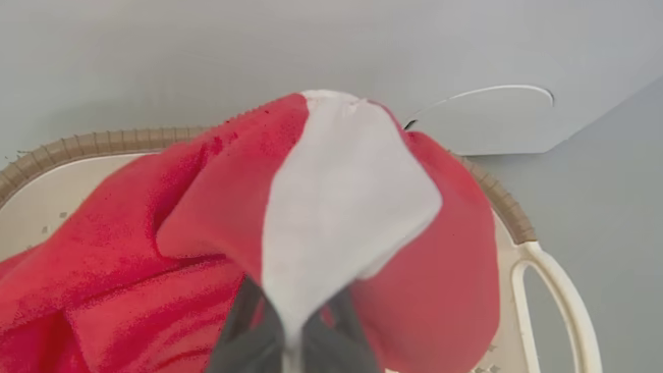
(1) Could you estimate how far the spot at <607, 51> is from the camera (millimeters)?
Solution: approx. 300 mm
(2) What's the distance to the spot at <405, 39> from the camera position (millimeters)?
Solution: approx. 269 mm
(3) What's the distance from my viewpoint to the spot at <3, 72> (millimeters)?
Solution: approx. 254 mm
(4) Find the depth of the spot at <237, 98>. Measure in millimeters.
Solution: approx. 301 mm
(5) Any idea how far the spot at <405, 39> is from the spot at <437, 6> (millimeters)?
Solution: approx. 26 mm
